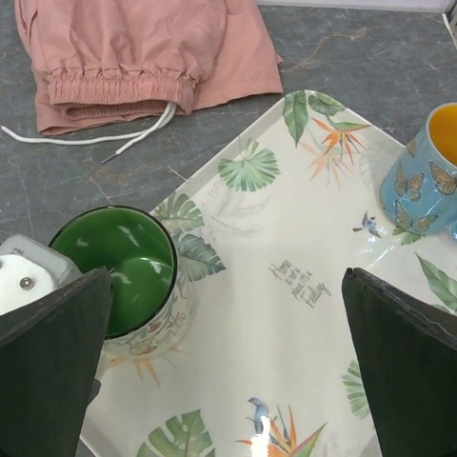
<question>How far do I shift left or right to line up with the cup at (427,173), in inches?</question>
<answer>Right: 7.0 in</answer>
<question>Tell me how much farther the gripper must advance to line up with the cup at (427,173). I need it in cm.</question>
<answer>19.1 cm</answer>
